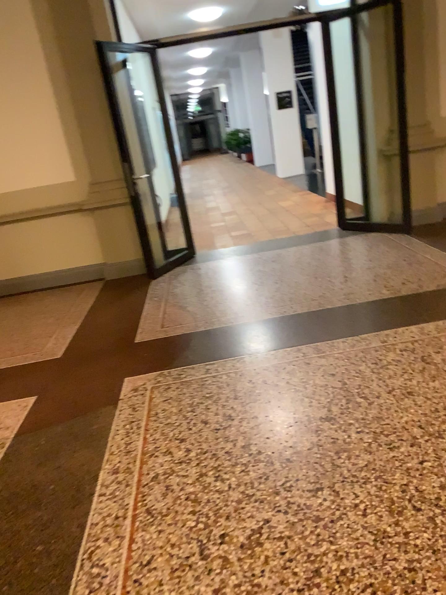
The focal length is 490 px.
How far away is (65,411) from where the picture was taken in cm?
278

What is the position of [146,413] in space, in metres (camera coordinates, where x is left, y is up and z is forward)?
(0.40, -0.65, 2.60)

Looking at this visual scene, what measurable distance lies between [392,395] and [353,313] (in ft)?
3.41

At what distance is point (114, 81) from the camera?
472 cm

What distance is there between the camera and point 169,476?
6.88 feet

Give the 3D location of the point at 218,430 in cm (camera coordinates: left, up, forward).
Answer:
(2, -67, 236)

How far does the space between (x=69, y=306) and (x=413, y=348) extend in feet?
10.5

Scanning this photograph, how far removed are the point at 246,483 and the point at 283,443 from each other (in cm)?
28

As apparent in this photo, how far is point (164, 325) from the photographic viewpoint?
12.3ft

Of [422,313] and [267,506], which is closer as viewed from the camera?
[267,506]

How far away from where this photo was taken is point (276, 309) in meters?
3.68

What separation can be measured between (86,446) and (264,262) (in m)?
2.90

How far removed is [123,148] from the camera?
4.84 m

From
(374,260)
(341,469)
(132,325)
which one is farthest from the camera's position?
(374,260)

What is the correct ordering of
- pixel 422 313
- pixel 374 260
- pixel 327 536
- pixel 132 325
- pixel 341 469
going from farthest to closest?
pixel 374 260
pixel 132 325
pixel 422 313
pixel 341 469
pixel 327 536

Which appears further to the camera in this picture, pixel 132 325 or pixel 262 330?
pixel 132 325

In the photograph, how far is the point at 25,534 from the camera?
192cm

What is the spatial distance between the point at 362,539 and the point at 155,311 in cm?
276

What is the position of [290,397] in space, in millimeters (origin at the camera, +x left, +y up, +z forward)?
(-350, -544, 2516)

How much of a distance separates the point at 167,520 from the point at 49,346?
2287 mm

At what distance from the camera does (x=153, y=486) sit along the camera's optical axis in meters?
2.06

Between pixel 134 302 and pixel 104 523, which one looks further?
pixel 134 302

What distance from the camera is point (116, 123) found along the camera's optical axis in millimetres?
4777
